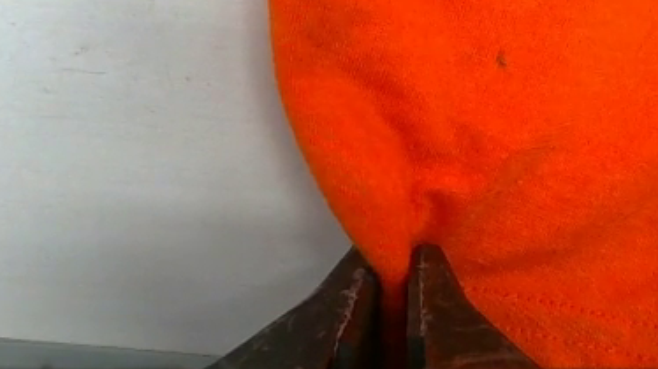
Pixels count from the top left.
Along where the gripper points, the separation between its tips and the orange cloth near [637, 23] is 3 centimeters.
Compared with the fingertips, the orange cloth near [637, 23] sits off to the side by 5 centimeters right.
